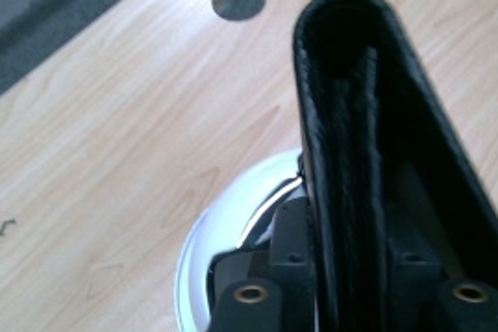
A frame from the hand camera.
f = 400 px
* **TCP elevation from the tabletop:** 17.2 cm
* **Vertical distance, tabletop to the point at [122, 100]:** 0.0 cm
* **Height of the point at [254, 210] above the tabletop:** 11.7 cm
